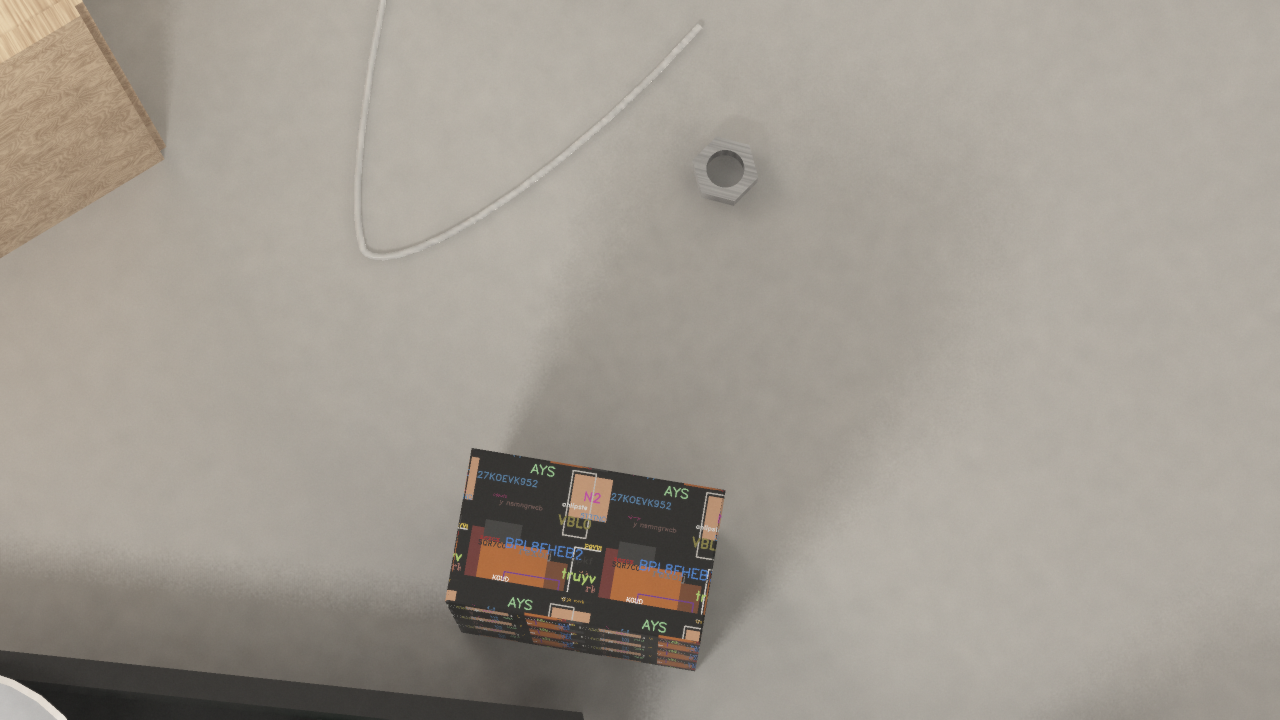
Measured from the camera, point (547, 452) is 205 cm away.
From the viewpoint of this photo, point (357, 166) is 207 cm away.
The estimated depth of the box located at (584, 559) from the camera is 187 cm.
The z-distance from the camera to the nut located at (730, 150) is 206 cm.
Point (650, 541) sits 187 cm from the camera.
The camera is separated from point (860, 597) by 205 cm.
The distance from the camera to point (42, 671) is 197 cm.
